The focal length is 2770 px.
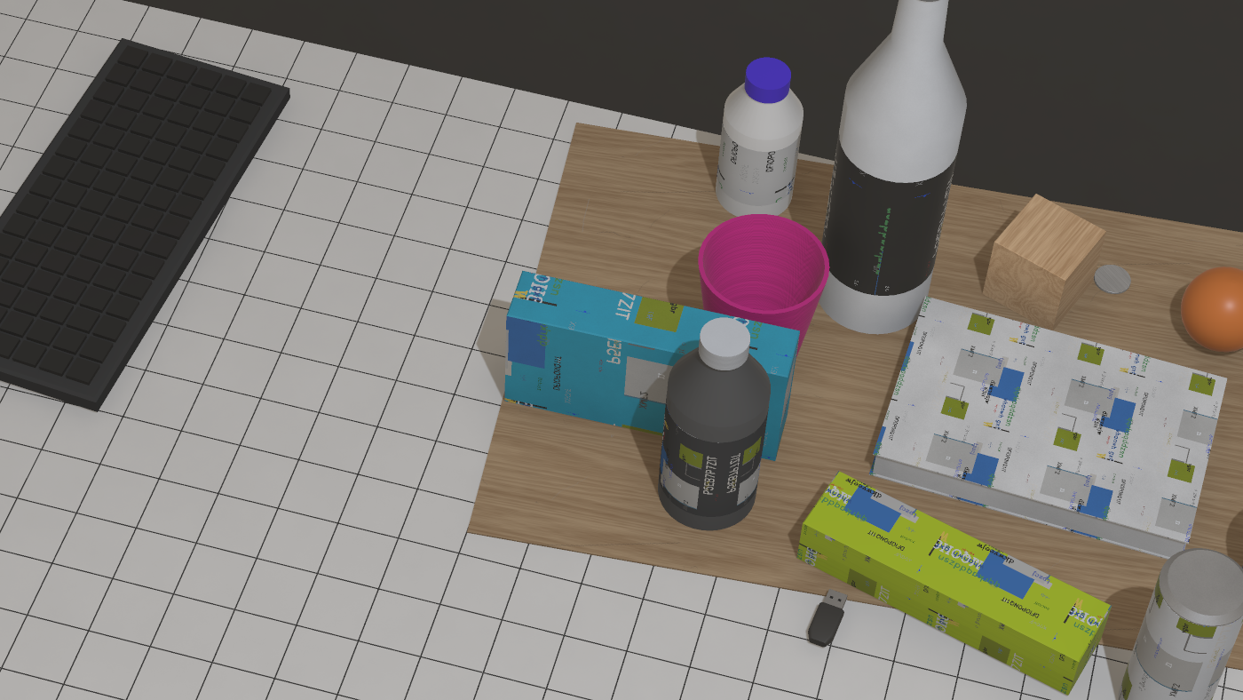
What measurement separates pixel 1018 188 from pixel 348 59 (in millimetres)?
675

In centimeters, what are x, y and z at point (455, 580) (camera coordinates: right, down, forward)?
(-10.2, 14.2, 170.8)

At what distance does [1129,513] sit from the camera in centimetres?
173.5

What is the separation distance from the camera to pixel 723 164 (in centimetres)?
188.3

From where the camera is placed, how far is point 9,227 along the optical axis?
184.8 centimetres

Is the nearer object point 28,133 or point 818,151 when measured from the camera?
point 28,133

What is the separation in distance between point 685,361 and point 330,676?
285mm

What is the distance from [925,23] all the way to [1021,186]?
29.52 inches

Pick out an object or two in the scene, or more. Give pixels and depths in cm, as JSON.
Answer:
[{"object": "bottle", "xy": [714, 430], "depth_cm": 165.8}]

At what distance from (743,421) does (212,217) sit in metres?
0.432

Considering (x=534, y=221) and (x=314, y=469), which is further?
(x=534, y=221)

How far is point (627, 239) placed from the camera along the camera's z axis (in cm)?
188.8

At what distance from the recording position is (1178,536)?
1725mm

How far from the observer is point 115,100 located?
1.927 metres

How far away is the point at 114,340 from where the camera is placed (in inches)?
70.63

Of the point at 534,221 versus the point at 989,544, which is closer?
the point at 989,544

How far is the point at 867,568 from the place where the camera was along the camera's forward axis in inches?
66.71

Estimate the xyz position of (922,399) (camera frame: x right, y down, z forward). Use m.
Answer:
(0.194, 0.032, 1.784)
